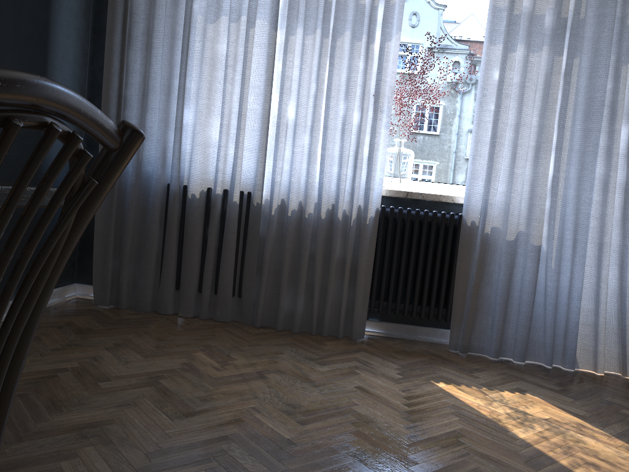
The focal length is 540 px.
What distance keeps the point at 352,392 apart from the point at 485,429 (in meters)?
0.52

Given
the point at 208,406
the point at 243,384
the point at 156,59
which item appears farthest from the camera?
the point at 156,59

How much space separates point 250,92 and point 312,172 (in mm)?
566

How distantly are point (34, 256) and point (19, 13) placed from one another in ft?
3.95

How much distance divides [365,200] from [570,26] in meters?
1.34

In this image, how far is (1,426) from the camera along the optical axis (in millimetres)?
543

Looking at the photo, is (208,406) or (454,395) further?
(454,395)

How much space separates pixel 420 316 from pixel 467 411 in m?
0.93

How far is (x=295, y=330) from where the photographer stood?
2.98 meters

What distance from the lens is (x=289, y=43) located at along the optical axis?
9.39 feet

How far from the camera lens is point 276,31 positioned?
2.88 m

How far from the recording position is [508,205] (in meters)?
2.82

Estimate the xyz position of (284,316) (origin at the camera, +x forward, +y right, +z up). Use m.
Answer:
(3.00, -0.17, -0.39)

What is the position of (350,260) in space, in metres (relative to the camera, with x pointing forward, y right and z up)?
(2.92, 0.19, -0.09)

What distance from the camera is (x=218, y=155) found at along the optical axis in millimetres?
2995

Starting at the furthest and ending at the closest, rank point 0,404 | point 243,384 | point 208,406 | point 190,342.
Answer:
point 190,342 > point 243,384 > point 208,406 > point 0,404

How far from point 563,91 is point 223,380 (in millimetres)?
2160

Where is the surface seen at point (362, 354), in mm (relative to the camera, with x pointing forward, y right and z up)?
(2712, 240, -545)

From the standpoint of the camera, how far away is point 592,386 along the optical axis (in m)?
2.57

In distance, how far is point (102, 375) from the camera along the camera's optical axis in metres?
2.06

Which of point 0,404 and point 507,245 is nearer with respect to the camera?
point 0,404

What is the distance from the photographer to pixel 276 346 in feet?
8.81

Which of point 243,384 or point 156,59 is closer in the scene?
point 243,384
